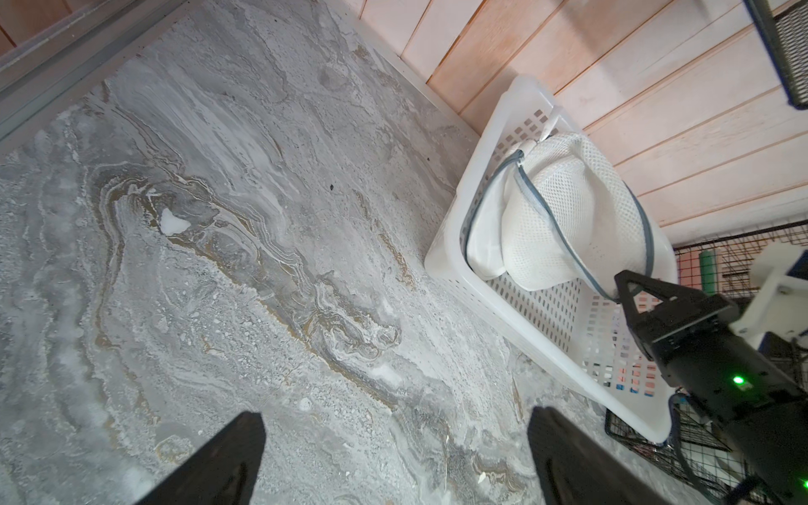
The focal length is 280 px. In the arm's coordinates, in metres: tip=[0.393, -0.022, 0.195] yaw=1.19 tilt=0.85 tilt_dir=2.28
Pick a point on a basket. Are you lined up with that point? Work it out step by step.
Basket: pixel (565, 327)
Going straight down, the gripper lands at: (302, 369)
Offset right in the image ≈ 0.360 m
Offset up in the image ≈ 0.039 m
Image right, in the arm's axes = (cos(yaw), sin(yaw)) = (cos(1.19), sin(1.19)) = (0.372, 0.928)
Image up, in the arm's axes = (-sin(yaw), cos(yaw)) = (-0.928, 0.372)
Move = offset right × image right + offset up × image up = 0.360 × (0.372, 0.928) + 0.039 × (-0.928, 0.372) = (0.098, 0.349) m
Goal = tip + move = (0.393, -0.022) + (0.098, 0.349) = (0.491, 0.327) m
Distance to move = √(0.098² + 0.349²) = 0.362 m
Lined up (within 0.02 m)? 0.362 ≥ 0.02, so no
